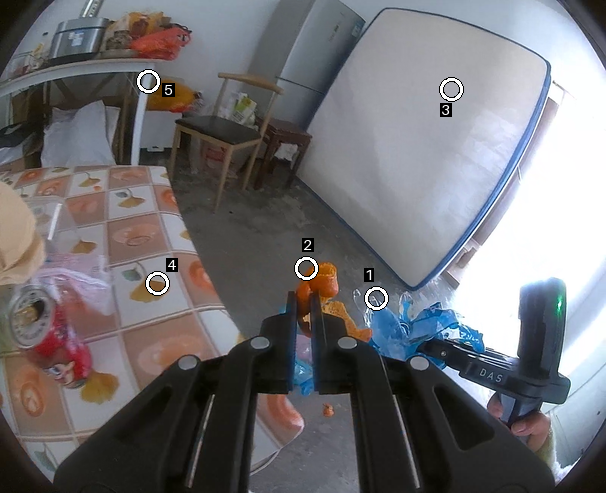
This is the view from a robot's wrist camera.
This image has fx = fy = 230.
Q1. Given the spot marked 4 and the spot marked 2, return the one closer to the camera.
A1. The spot marked 4.

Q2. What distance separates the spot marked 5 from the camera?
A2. 581 mm.

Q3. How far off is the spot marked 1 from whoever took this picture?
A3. 1157 mm.

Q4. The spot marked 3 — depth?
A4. 992 mm.

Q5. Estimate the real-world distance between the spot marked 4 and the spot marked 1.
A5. 1096 mm.

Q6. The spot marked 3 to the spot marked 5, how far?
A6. 1590 mm.

